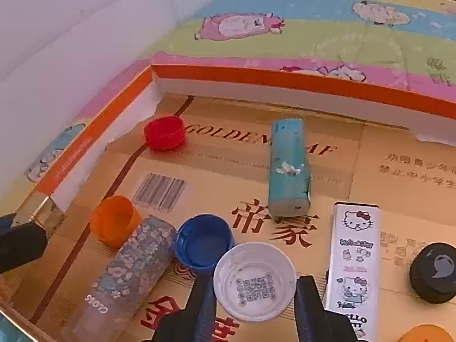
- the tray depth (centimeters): 23.1
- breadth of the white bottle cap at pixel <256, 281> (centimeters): 3.0
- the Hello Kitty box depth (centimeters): 15.2
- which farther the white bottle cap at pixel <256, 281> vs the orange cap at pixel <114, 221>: orange cap
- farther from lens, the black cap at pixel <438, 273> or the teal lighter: teal lighter
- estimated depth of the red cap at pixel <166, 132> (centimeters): 23.3
